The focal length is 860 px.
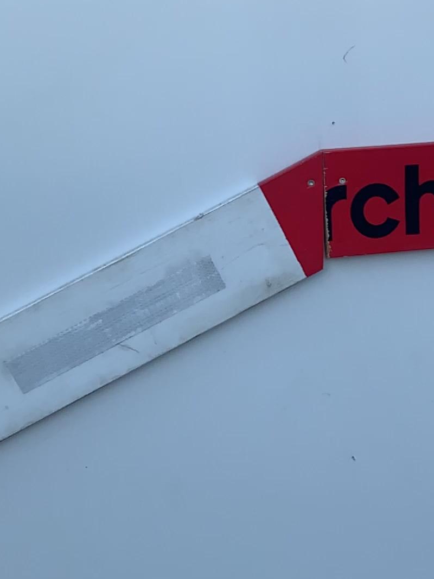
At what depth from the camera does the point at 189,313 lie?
118 cm

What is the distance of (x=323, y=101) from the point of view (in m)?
1.13

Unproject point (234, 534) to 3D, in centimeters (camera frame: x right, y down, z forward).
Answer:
(3, 35, 129)

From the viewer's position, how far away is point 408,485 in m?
1.29

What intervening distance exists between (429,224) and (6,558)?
75 cm

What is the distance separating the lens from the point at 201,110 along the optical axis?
3.70ft

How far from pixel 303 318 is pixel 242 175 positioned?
0.22 m

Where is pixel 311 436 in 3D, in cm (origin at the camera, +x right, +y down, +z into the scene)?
(14, 21, 126)

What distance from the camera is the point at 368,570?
1.32m

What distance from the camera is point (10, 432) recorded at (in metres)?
1.22

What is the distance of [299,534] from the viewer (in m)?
1.30

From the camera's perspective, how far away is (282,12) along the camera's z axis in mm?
1098

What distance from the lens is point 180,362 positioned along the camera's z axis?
3.98 feet

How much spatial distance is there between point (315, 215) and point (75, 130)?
1.10ft

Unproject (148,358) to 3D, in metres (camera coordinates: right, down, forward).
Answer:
(-0.09, 0.09, 1.20)

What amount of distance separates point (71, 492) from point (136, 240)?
0.37 meters
